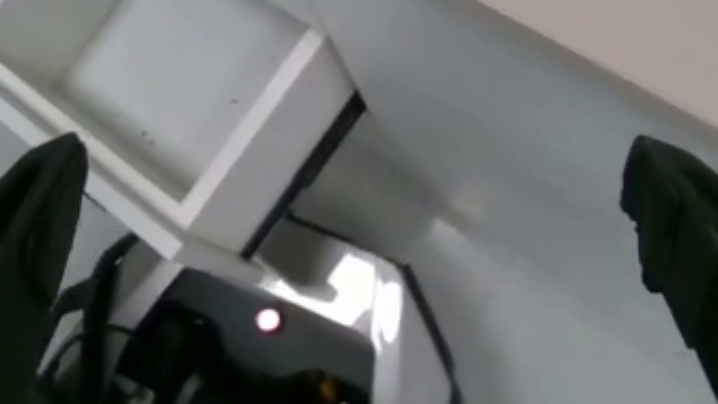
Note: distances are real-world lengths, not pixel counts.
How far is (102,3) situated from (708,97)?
2.249 ft

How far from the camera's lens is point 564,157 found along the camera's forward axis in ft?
1.37

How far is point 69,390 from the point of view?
2.788ft

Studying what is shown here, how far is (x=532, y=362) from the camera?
953 millimetres

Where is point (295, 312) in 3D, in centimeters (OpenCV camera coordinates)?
(-7.7, 12.9, 82.5)

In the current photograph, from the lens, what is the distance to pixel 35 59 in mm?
730

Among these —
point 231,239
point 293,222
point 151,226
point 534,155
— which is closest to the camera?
point 534,155

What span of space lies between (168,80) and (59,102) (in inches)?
5.14

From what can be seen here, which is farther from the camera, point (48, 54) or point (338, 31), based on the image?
point (48, 54)

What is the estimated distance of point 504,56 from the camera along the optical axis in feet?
1.04

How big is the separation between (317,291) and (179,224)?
0.28m

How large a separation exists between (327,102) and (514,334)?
1.548ft

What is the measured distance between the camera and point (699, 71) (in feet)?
0.79

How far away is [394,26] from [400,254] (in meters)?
0.65

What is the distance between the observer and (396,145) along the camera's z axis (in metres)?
0.79

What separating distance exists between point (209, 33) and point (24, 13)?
0.615ft

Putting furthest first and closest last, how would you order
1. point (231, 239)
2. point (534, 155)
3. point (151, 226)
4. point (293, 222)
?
point (293, 222) > point (231, 239) > point (151, 226) > point (534, 155)

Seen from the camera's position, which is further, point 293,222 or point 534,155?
point 293,222

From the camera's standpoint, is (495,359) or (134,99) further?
(495,359)

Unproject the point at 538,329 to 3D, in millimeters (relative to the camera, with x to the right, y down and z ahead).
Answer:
(233, 168, 952)

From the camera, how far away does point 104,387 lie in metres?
0.86

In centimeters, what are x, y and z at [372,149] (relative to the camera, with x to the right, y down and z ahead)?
(1.5, -7.0, 93.7)

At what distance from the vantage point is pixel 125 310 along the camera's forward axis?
2.865 feet
